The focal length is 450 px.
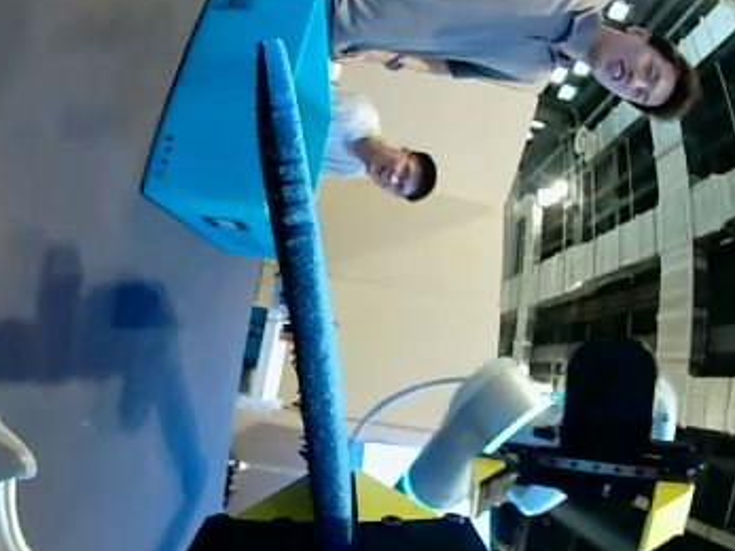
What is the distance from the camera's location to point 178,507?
67.7 cm

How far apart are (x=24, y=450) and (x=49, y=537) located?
0.894 feet

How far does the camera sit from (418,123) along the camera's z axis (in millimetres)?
2491

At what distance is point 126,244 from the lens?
417 mm

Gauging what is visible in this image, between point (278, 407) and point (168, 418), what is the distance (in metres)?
1.368

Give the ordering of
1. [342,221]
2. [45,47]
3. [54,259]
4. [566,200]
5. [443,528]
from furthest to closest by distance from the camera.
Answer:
[566,200] → [342,221] → [54,259] → [45,47] → [443,528]

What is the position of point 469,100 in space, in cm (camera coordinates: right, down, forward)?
(58.9, -100.5, 239.5)

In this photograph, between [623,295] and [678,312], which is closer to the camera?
[678,312]

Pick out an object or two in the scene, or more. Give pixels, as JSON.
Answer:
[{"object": "insole", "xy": [303, 270]}]

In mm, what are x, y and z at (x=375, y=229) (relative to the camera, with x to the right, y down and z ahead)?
(51, -273, 2677)

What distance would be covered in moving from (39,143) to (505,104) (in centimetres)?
254.2

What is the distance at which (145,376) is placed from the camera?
0.508 meters

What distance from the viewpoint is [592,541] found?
3.808m

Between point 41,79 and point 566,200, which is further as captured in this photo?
point 566,200

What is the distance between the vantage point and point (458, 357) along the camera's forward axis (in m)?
2.508

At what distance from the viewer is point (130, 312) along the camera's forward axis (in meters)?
0.447

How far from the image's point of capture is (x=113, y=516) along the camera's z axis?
42.4 cm

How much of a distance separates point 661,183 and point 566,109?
2090 mm
